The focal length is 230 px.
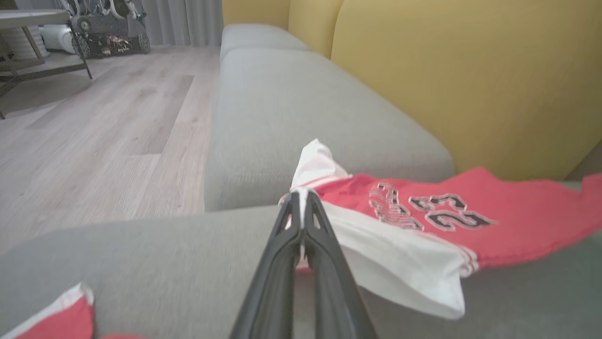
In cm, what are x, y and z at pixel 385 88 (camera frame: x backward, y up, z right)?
(-83.7, 33.3, 30.8)

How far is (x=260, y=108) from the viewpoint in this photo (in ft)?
1.862

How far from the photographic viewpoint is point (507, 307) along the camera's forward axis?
204mm

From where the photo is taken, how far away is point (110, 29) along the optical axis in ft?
7.258

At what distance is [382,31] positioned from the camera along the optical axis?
2.755 feet

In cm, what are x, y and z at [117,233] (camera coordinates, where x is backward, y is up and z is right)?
(-26.6, -6.4, -21.8)

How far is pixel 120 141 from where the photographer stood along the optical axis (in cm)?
106.0

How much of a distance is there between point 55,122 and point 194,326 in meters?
1.596

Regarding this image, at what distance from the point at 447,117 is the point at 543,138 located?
20.0cm

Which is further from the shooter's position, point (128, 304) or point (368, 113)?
point (368, 113)

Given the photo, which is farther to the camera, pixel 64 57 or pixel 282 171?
pixel 64 57

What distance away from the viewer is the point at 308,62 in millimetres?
995

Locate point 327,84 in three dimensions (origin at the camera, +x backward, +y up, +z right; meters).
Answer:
(-0.746, 0.310, 0.084)

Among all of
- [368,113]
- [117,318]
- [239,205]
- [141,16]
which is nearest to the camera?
[117,318]

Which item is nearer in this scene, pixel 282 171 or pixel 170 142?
pixel 282 171

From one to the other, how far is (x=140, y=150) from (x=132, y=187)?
0.261m

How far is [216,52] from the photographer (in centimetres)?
270.8

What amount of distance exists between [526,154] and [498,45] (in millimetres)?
238

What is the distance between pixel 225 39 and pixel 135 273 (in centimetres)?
177.4

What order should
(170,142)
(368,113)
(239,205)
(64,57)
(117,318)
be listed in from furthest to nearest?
(64,57) > (170,142) > (368,113) > (239,205) > (117,318)

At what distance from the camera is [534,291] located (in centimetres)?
21.8

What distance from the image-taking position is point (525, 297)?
212mm

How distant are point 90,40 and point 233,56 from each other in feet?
7.095
